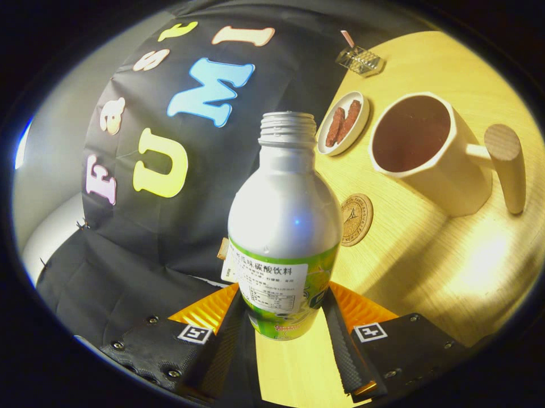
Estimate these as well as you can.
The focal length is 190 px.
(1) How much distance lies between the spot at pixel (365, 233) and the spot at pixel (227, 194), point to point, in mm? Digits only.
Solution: 583
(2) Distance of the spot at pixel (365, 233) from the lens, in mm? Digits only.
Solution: 254
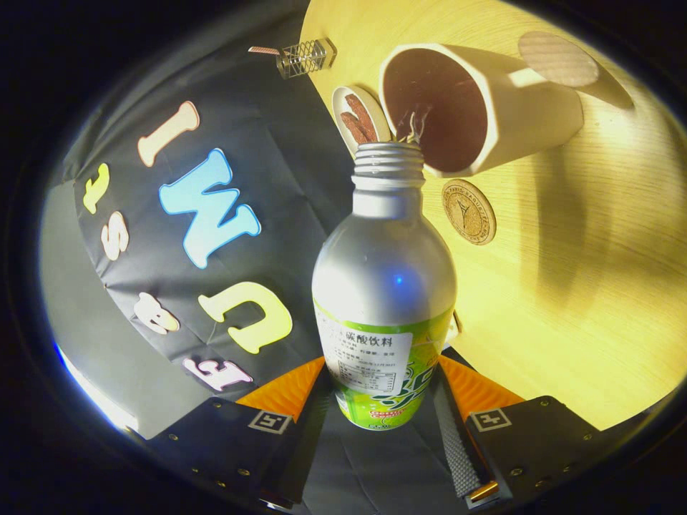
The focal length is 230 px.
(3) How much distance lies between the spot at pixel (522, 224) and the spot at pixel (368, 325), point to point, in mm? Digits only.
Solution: 228
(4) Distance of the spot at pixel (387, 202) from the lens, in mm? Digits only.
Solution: 80
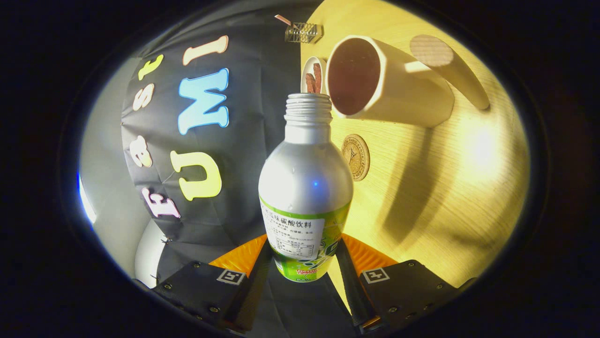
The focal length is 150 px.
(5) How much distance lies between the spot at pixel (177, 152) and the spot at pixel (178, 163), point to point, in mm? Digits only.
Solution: 69
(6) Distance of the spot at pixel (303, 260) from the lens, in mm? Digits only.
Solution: 103
